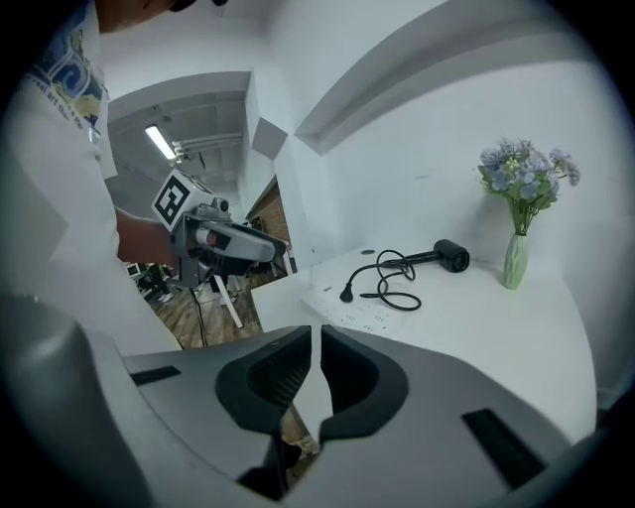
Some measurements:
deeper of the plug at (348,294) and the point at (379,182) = point at (379,182)
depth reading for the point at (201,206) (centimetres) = 17.4
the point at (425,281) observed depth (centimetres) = 35.2
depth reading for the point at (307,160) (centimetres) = 88.3
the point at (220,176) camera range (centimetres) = 449.7
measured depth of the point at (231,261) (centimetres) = 22.1
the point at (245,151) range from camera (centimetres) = 255.5
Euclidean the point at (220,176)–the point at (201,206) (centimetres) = 601.7
